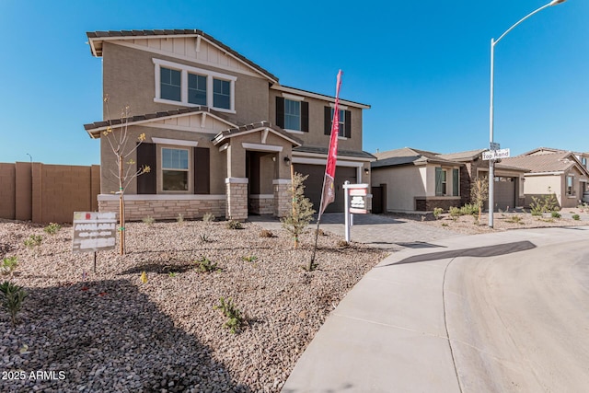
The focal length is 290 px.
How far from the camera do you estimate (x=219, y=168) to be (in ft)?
38.8

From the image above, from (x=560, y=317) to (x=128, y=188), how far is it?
11.7 m

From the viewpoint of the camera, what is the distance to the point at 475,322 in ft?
12.5

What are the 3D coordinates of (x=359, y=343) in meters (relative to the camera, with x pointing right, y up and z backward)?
(0.69, -1.56, -3.04)

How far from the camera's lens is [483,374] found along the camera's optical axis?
268cm

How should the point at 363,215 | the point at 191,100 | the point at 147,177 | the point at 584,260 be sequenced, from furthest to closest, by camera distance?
the point at 363,215
the point at 191,100
the point at 147,177
the point at 584,260

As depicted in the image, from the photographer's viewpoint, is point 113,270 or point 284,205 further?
point 284,205

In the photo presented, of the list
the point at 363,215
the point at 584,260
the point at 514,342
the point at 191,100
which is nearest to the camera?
the point at 514,342

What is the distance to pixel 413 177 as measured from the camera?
18328 millimetres

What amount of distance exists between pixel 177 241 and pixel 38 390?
16.1ft

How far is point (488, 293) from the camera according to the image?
16.3 ft

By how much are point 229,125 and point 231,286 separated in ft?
29.6

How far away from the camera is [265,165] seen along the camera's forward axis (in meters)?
13.4

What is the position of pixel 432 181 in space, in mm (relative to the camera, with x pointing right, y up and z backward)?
(8464, 906, -17656)

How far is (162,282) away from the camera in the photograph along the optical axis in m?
4.34

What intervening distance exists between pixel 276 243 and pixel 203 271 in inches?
107

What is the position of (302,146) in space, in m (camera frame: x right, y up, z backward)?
(0.41, 2.59, -14.94)

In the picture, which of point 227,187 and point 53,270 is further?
point 227,187

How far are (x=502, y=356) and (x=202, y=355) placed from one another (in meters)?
3.08

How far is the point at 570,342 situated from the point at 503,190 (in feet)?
76.5

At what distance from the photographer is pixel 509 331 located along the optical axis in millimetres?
3615

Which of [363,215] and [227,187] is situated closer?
[227,187]

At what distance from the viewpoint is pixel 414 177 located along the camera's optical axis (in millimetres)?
18266
